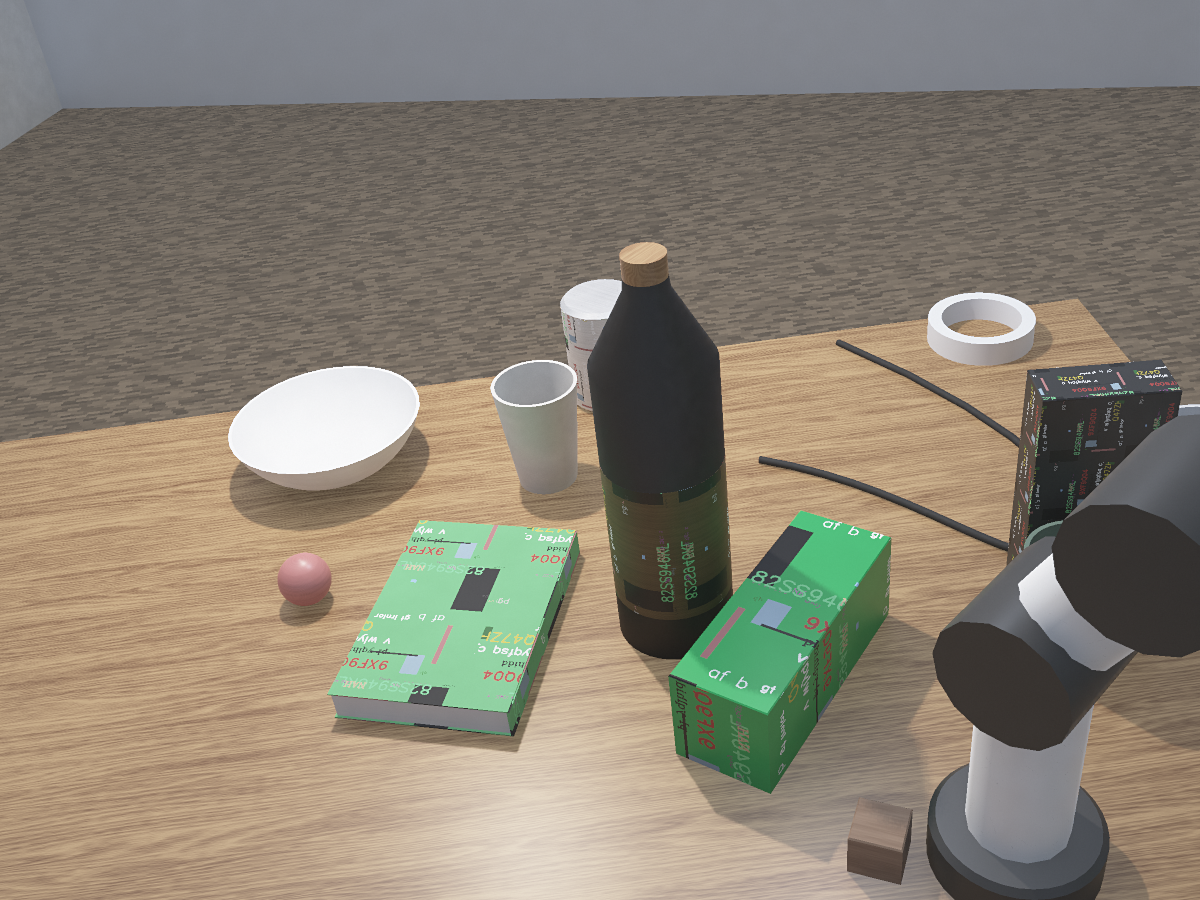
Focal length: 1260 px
The distance between the lens and the cup at column 539, row 425 is 106.4 centimeters.
From the viewpoint of this photo, the block at column 879, row 840 is 74.9 centimeters away.
The distance between the lens and the book at column 459, row 628 is 94.9 centimeters.
Of the bowl at column 325, row 427 and the spot at column 687, row 614, the more distant from the viewpoint is the bowl at column 325, row 427.
